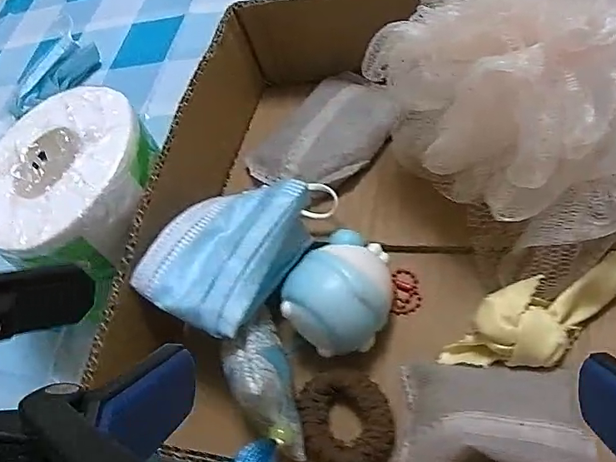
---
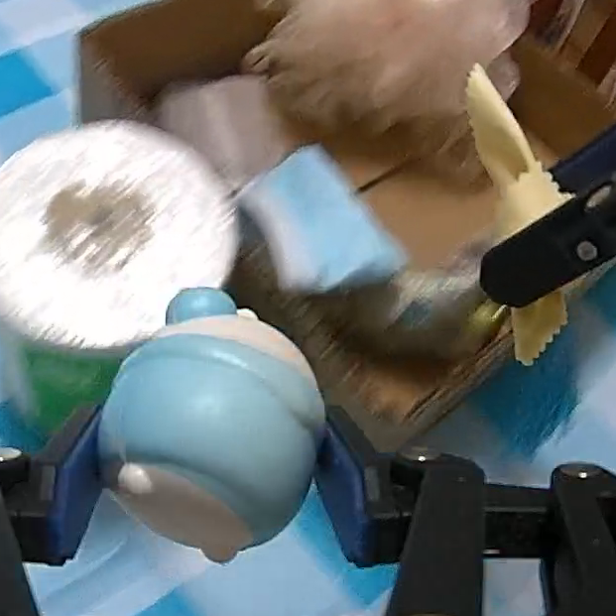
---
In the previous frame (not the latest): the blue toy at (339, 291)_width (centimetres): 5.3
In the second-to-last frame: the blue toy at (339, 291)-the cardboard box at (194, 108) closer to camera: blue toy
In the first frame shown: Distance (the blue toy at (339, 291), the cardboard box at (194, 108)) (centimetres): 13.4
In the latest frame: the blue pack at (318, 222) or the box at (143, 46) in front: blue pack
